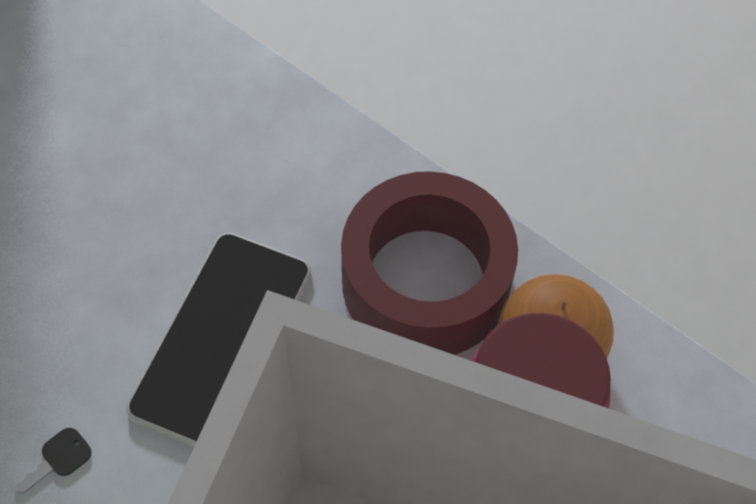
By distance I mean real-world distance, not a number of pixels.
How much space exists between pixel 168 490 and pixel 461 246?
0.815 ft

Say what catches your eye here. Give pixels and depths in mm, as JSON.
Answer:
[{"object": "key", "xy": [58, 457], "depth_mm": 760}]

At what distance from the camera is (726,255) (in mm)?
1751

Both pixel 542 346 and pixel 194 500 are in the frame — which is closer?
pixel 194 500

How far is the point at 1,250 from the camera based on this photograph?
32.72 inches

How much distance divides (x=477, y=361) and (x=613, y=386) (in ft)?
0.557

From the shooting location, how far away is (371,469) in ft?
2.291

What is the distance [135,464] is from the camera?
0.763m

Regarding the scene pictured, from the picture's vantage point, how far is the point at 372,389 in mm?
594

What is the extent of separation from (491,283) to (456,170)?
1049mm

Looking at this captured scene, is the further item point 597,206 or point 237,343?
point 597,206

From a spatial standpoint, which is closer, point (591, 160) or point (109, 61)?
point (109, 61)

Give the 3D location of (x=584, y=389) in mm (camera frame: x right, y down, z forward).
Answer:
(107, 71, 648)

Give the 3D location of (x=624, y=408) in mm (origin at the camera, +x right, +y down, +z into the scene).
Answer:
(154, 98, 785)

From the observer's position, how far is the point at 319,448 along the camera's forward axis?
0.700m

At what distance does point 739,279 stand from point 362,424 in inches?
47.52

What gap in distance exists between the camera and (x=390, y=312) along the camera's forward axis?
0.761 m

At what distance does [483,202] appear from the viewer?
798 millimetres
